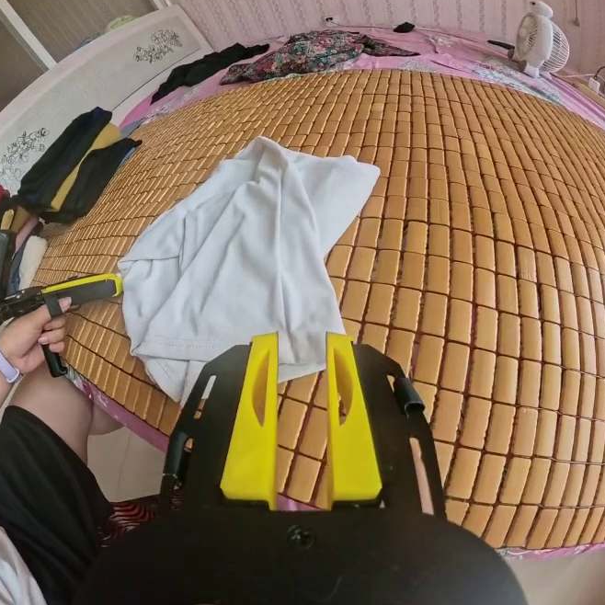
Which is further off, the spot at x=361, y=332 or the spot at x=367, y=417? spot at x=361, y=332
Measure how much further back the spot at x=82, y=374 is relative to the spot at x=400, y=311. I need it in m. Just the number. 0.079
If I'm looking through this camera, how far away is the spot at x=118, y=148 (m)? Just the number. 0.604
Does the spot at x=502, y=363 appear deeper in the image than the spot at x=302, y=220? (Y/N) N
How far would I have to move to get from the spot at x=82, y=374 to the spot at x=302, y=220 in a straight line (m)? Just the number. 0.394
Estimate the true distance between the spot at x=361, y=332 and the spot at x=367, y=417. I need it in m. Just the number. 0.157
